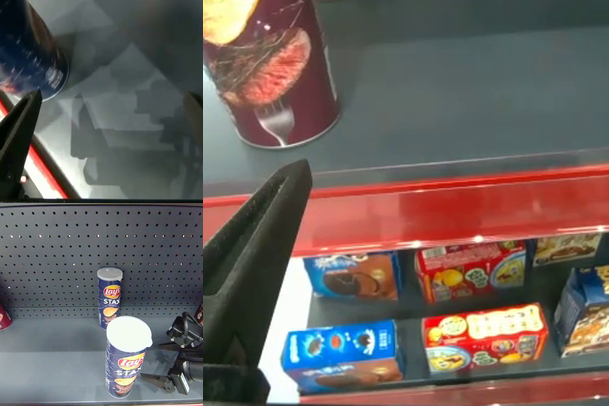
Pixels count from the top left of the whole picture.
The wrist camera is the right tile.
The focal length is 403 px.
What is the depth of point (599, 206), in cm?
22.4
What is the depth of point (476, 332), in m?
0.48
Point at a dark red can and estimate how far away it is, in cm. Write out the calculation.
Position in the image: (259, 54)
Endpoints: (206, 70), (316, 15)
Size in pixels = sqrt((316 - 206)^2 + (70 - 15)^2) = 123 px
Real size: about 6.2 cm
Depth = focal length * real size / size in pixels = 403 * 6.2 / 123 = 20.3 cm
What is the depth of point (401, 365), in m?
0.51
